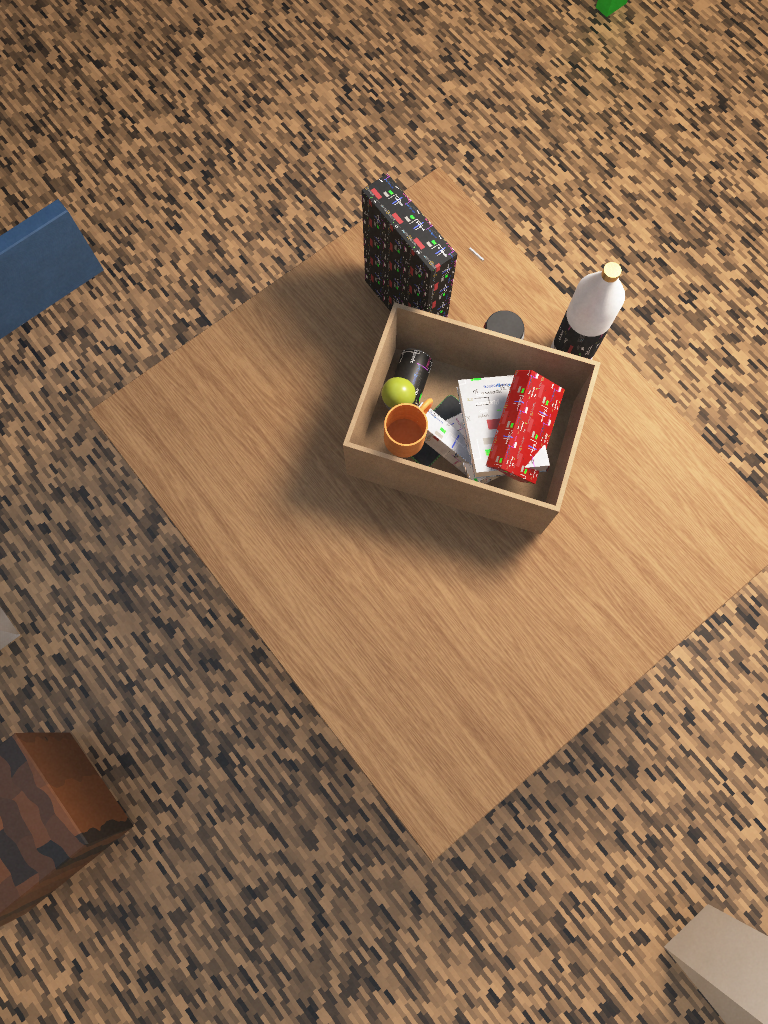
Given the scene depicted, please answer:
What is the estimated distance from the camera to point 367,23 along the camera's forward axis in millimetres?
2905

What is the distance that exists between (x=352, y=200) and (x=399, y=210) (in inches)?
55.62

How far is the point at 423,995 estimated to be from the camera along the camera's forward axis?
2077 mm

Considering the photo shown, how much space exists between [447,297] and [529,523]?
0.456m

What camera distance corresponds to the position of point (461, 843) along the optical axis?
2174 mm

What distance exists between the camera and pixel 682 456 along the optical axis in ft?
5.254

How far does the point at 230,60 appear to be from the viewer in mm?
2861

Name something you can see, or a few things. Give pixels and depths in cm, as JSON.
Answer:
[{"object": "box", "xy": [525, 425], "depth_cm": 144.5}]

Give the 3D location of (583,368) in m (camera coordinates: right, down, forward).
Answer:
(0.373, -0.269, 1.493)

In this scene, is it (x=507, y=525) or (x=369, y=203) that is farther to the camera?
(x=507, y=525)

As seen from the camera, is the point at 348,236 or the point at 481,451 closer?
the point at 481,451

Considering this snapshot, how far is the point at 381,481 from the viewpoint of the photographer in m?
1.562

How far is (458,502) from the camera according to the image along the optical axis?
5.025 ft

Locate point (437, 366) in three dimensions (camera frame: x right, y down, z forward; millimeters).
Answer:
(111, -301, 1650)

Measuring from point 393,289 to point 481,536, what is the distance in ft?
1.708

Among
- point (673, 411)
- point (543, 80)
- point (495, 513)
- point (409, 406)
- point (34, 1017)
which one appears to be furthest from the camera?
point (543, 80)

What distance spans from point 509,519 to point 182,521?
2.091 ft

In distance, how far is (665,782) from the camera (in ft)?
7.270
